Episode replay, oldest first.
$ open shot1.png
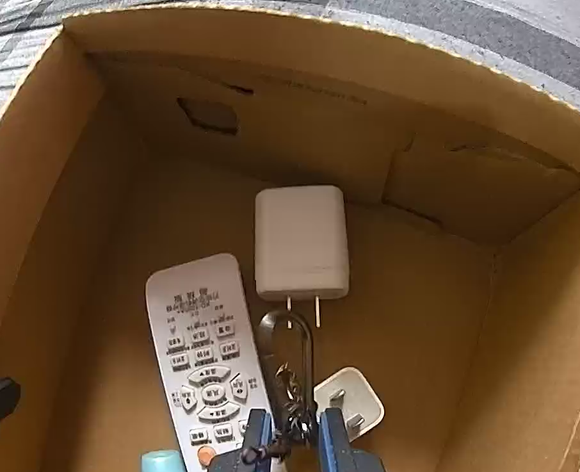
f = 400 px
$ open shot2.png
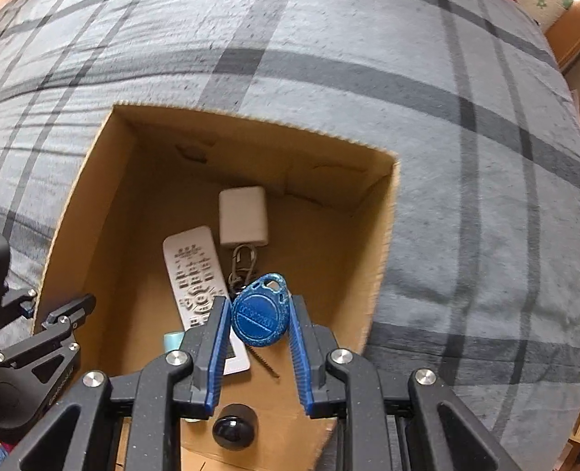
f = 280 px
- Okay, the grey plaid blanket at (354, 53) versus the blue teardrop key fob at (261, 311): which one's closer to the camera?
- the blue teardrop key fob
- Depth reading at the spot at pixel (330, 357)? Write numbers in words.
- eight centimetres
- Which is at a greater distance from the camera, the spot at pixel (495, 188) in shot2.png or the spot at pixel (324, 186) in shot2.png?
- the spot at pixel (495, 188) in shot2.png
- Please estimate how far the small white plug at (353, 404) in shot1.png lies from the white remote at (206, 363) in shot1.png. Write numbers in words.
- seven centimetres
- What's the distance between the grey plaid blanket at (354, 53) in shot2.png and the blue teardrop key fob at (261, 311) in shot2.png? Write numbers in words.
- thirty-five centimetres
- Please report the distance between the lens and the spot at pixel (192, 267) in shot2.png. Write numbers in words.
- twenty-three centimetres
